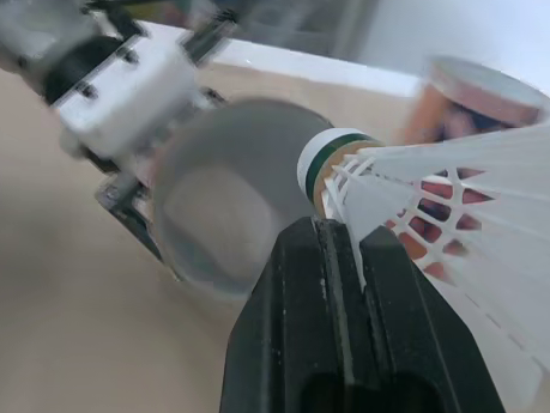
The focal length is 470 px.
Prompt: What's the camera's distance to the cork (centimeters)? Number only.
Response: 11.5

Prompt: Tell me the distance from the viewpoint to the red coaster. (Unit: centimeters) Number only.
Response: Not in the image.

